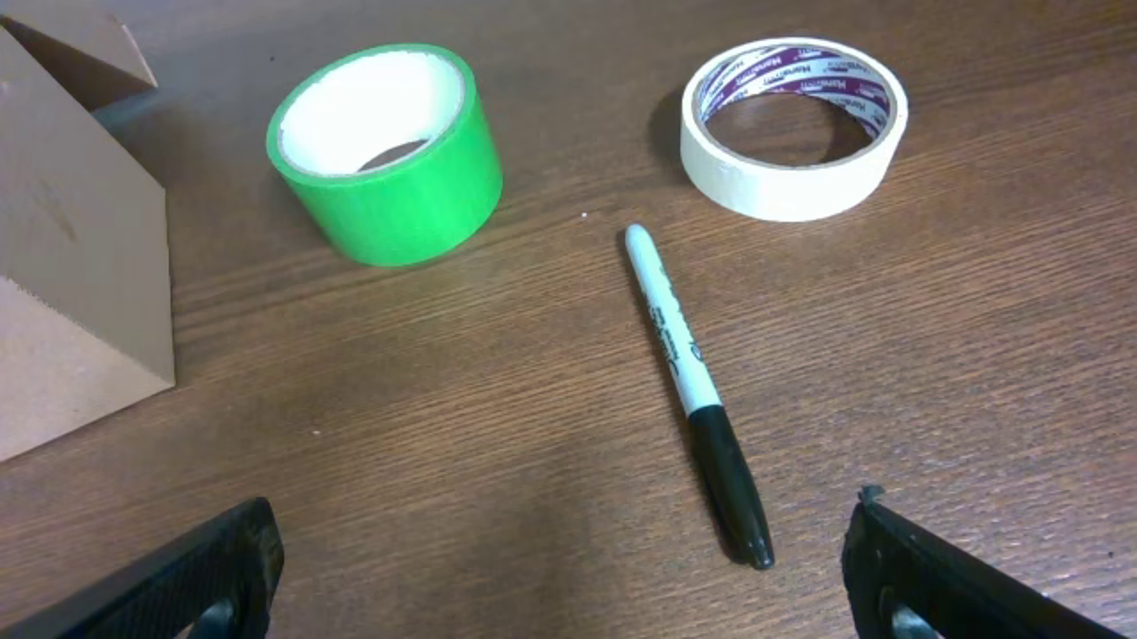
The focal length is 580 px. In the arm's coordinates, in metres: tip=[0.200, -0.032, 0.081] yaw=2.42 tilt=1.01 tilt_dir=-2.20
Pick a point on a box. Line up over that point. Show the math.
Box: pixel (84, 251)
Going straight down, the gripper lands at: (606, 600)
Error right in the image: about -0.192 m
Error up in the image: about 0.116 m
Image right, in the arm's axes = (cos(yaw), sin(yaw)) = (cos(2.42), sin(2.42)) = (-0.751, 0.661)
Image up, in the arm's axes = (-sin(yaw), cos(yaw)) = (-0.661, -0.751)
Move = error right * image right + error up * image up = -0.192 * (-0.751, 0.661) + 0.116 * (-0.661, -0.751) = (0.068, -0.214) m
Goal = tip + move = (0.200, -0.032) + (0.068, -0.214) = (0.268, -0.246) m
Length of the move = sqrt(0.068^2 + (-0.214)^2) = 0.225 m
Lined up already (within 0.02 m)? 0.225 >= 0.02, so no
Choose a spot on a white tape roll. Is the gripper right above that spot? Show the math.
White tape roll: pixel (811, 68)
Going straight down, the gripper lands at: (606, 600)
Error right in the image: about 0.103 m
Error up in the image: about 0.219 m
Image right, in the arm's axes = (cos(yaw), sin(yaw)) = (cos(2.42), sin(2.42)) = (-0.751, 0.661)
Image up, in the arm's axes = (-sin(yaw), cos(yaw)) = (-0.661, -0.751)
Move = error right * image right + error up * image up = 0.103 * (-0.751, 0.661) + 0.219 * (-0.661, -0.751) = (-0.222, -0.096) m
Goal = tip + move = (0.200, -0.032) + (-0.222, -0.096) = (-0.022, -0.128) m
Length of the move = sqrt((-0.222)^2 + (-0.096)^2) = 0.242 m
Lined up (within 0.02 m)? 0.242 >= 0.02, so no
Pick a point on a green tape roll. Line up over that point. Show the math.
Green tape roll: pixel (388, 98)
Going straight down, the gripper lands at: (606, 600)
Error right in the image: about -0.095 m
Error up in the image: about 0.214 m
Image right, in the arm's axes = (cos(yaw), sin(yaw)) = (cos(2.42), sin(2.42)) = (-0.751, 0.661)
Image up, in the arm's axes = (-sin(yaw), cos(yaw)) = (-0.661, -0.751)
Move = error right * image right + error up * image up = -0.095 * (-0.751, 0.661) + 0.214 * (-0.661, -0.751) = (-0.070, -0.224) m
Goal = tip + move = (0.200, -0.032) + (-0.070, -0.224) = (0.130, -0.256) m
Length of the move = sqrt((-0.070)^2 + (-0.224)^2) = 0.235 m
Lined up already (within 0.02 m)? 0.235 >= 0.02, so no
